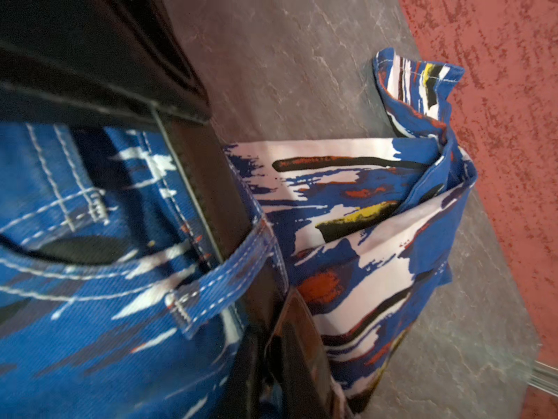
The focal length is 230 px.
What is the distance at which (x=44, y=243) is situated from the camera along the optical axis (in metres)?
0.075

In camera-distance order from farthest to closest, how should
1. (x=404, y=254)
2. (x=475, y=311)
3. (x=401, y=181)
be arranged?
(x=475, y=311)
(x=401, y=181)
(x=404, y=254)

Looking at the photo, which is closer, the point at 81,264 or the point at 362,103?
the point at 81,264

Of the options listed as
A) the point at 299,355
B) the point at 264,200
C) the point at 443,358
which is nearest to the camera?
the point at 299,355

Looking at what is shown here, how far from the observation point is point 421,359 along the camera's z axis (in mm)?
303

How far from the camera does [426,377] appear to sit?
0.306m

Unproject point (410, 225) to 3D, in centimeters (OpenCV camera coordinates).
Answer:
(12.9, 1.5, 23.8)

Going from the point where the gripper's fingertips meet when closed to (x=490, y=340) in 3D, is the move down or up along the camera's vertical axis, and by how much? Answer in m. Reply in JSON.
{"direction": "down", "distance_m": 0.141}

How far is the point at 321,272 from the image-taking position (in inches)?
7.93

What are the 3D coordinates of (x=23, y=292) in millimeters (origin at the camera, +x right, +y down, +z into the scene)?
(-84, 25, 74)

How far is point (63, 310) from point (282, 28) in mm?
258

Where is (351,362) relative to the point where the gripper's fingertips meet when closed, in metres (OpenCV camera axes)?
(0.066, 0.074, 0.112)

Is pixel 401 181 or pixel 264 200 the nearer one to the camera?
pixel 264 200

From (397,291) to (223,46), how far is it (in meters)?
0.263

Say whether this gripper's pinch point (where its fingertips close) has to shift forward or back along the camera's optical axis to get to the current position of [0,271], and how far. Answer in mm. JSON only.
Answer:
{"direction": "back", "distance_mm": 25}

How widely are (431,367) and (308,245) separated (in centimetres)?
25.1

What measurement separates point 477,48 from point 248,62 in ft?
0.935

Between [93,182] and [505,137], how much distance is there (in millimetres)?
442

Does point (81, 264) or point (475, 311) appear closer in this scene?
point (81, 264)

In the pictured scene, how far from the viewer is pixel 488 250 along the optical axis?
0.391m

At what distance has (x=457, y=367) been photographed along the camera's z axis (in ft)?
1.108

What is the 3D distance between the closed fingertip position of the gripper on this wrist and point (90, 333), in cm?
6.6

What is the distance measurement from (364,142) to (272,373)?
23.9 centimetres

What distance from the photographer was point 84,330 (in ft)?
0.264

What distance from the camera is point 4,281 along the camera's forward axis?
0.072 metres

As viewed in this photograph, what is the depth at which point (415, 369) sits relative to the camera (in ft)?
0.973

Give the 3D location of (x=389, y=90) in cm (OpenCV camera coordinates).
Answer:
(13.1, -13.2, 28.5)
